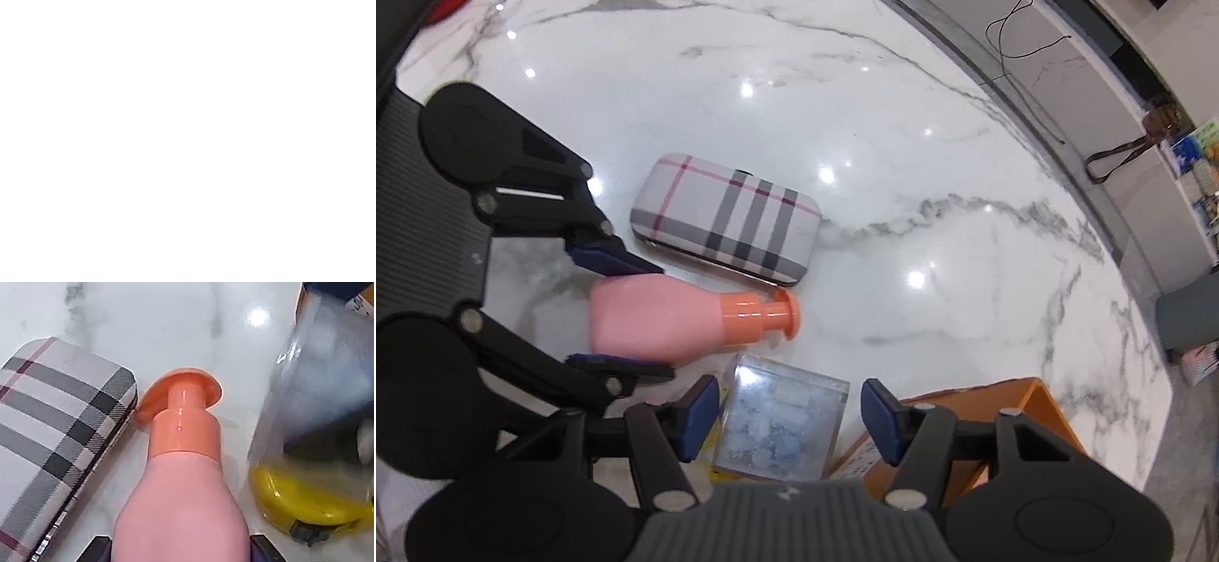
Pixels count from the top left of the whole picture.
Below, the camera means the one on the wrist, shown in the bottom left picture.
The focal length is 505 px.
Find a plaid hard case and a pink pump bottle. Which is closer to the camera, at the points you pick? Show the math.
Plaid hard case: at (21, 457), depth: about 17.6 cm
Pink pump bottle: at (179, 552), depth: about 13.1 cm
Depths: 13.1 < 17.6
Answer: pink pump bottle
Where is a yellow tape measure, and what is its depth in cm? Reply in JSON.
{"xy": [317, 501], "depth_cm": 17.2}
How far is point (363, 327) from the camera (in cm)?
15.3
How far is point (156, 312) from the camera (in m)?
0.250
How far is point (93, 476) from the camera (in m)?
0.198
